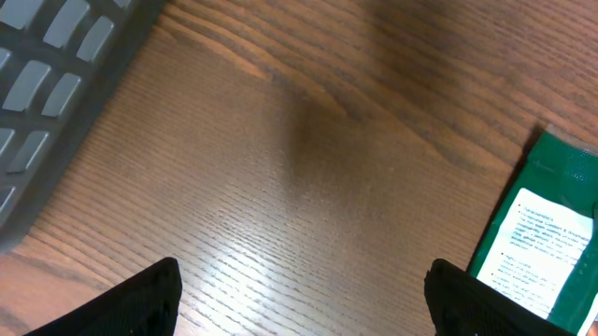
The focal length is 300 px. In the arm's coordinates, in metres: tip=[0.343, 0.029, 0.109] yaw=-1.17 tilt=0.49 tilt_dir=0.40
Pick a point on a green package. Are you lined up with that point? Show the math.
Green package: pixel (534, 261)
Spot straight below the gripper: (300, 222)
Error right in the image ≈ 0.157 m
Error up in the image ≈ -0.023 m
Image right, in the arm's axes = (cos(yaw), sin(yaw)) = (cos(-1.17), sin(-1.17)) = (0.390, -0.921)
Image up, in the arm's axes = (-sin(yaw), cos(yaw)) = (0.921, 0.390)
Move = error right × image right + error up × image up = 0.157 × (0.390, -0.921) + (-0.023) × (0.921, 0.390) = (0.040, -0.154) m
Target = tip + move = (0.343, 0.029) + (0.040, -0.154) = (0.383, -0.125) m
Length of the move = √(0.040² + (-0.154)²) = 0.159 m
Lined up (within 0.02 m)? 0.159 ≥ 0.02, so no
